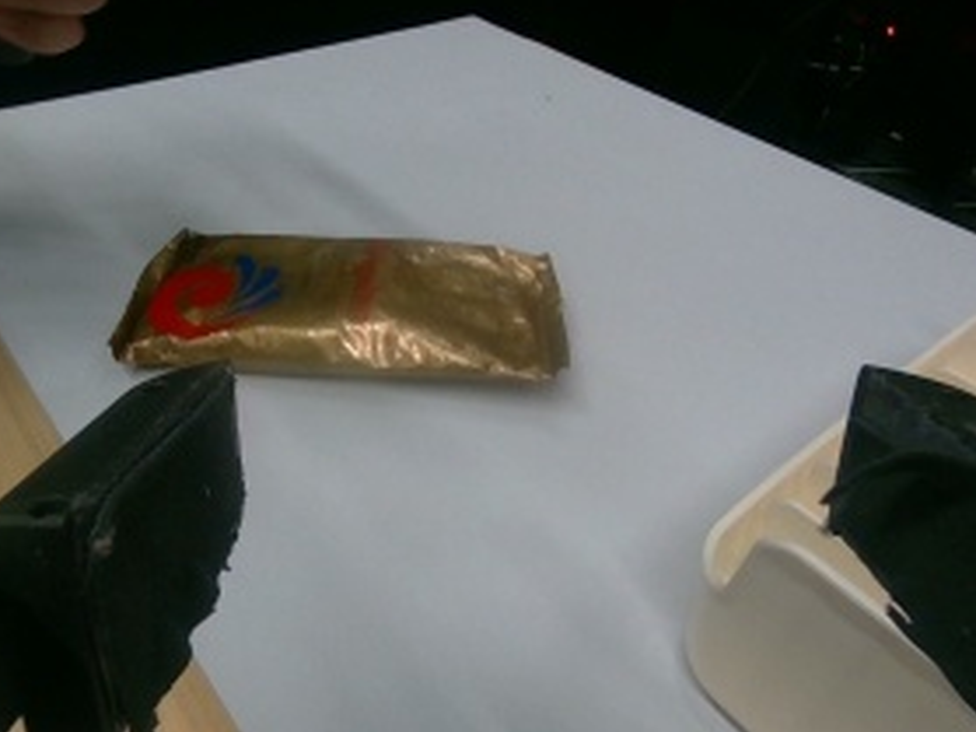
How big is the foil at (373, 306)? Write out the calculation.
Physical span: about 19.7 cm
Edges: (132, 299), (562, 313)
Apparent span = sqrt((562 - 132)^2 + (313 - 299)^2) = 430 px
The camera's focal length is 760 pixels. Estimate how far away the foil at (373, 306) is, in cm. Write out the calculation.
Distance = focal length * physical span / apparent span = 760 * 19.7 / 430 = 34.8 cm
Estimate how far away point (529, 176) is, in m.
0.494
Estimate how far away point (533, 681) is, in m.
0.239
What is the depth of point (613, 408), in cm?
33.5
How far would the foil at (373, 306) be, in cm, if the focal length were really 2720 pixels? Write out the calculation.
Distance = focal length * physical span / apparent span = 2720 * 19.7 / 430 = 124.6 cm
